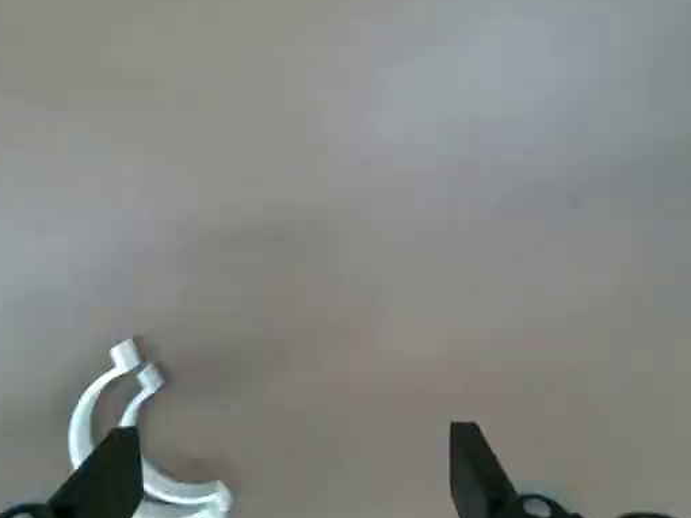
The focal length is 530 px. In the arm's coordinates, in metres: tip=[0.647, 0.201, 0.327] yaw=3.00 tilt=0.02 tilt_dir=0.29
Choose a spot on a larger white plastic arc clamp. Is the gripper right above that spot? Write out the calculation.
Larger white plastic arc clamp: at (184, 505)
Going straight down, the gripper lands at: (327, 260)
Offset right in the picture: about -0.137 m
Offset up in the picture: about -0.236 m
Picture right, in the arm's axes = (cos(yaw), sin(yaw)) = (cos(3.00), sin(3.00)) = (-0.990, 0.141)
Picture up, in the arm's axes = (-sin(yaw), cos(yaw)) = (-0.141, -0.990)
Move = offset right * picture right + offset up * picture up = -0.137 * (-0.990, 0.141) + (-0.236) * (-0.141, -0.990) = (0.169, 0.214) m
Target = tip + move = (0.647, 0.201) + (0.169, 0.214) = (0.816, 0.415) m
Length of the move = sqrt(0.169^2 + 0.214^2) = 0.273 m
Lined up (within 0.02 m)? 0.273 >= 0.02, so no
